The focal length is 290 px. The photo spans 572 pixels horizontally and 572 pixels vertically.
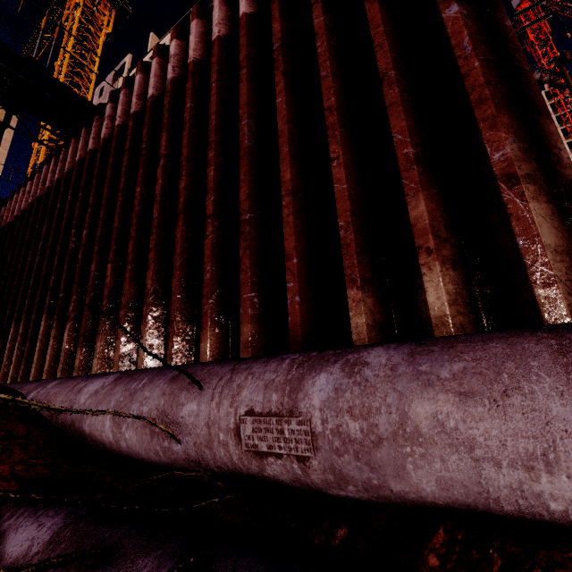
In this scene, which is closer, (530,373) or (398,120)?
(530,373)

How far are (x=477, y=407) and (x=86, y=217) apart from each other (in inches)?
235

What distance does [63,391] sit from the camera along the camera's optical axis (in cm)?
256

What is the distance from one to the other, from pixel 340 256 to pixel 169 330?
1984 mm

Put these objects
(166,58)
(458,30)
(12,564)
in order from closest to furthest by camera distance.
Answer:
1. (12,564)
2. (458,30)
3. (166,58)

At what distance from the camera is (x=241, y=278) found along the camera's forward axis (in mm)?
2635

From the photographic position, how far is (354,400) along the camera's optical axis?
3.79 ft

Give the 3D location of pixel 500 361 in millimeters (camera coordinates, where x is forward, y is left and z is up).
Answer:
(984, -736, -260)

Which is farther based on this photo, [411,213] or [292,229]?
[292,229]

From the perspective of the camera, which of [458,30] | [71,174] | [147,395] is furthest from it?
[71,174]

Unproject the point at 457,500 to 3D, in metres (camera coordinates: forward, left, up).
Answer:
(0.97, -0.58, -0.72)

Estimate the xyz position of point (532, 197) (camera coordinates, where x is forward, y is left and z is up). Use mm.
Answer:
(1609, -1386, 500)

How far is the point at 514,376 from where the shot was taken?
3.05 feet

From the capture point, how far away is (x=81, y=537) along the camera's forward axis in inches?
46.2

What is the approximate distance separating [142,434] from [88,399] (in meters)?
0.79

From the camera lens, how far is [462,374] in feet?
3.32

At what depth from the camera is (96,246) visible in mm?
4484

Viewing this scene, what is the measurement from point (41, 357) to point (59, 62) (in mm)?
37616

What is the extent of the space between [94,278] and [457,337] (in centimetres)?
476

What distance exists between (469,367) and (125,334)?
363 cm

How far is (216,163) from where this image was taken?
332cm

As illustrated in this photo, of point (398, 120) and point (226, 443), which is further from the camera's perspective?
point (398, 120)

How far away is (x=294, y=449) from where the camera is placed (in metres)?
1.24
